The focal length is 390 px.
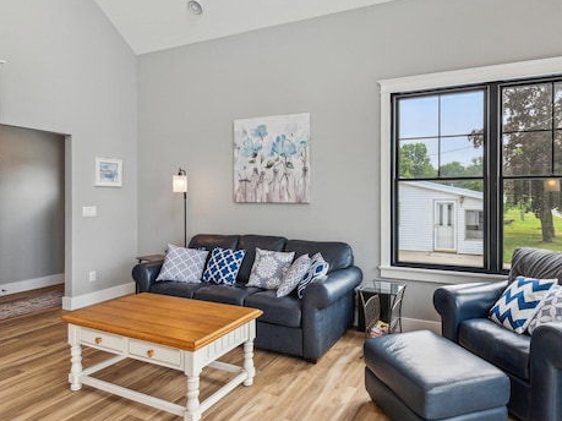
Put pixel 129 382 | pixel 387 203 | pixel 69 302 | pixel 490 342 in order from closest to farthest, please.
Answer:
1. pixel 490 342
2. pixel 129 382
3. pixel 387 203
4. pixel 69 302

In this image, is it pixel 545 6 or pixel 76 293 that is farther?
pixel 76 293

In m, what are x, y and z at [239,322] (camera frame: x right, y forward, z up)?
(-0.27, 2.62, -0.75)

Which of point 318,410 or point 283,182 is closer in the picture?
point 318,410

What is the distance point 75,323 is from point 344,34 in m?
3.53

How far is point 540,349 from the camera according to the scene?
200cm

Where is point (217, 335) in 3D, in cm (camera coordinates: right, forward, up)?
(-38, 240, -76)

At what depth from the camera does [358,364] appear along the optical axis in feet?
10.2

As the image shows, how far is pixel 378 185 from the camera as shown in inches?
152

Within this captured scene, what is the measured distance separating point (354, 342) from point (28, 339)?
3.06 m

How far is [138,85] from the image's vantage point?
548 centimetres

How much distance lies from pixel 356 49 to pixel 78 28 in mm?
3335

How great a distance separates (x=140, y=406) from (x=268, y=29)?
3.87 m

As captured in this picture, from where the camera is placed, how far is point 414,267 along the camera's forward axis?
374cm

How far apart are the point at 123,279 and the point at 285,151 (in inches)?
115

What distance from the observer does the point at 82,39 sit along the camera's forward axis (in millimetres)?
4841

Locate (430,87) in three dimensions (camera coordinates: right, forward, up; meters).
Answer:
(1.42, 3.58, 1.17)

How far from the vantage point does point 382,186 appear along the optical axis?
12.5 feet

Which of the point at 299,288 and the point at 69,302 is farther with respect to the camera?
the point at 69,302

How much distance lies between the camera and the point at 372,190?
153 inches

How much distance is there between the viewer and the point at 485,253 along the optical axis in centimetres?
344

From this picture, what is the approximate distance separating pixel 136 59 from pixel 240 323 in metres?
4.37

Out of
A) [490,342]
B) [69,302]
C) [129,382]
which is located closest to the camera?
[490,342]
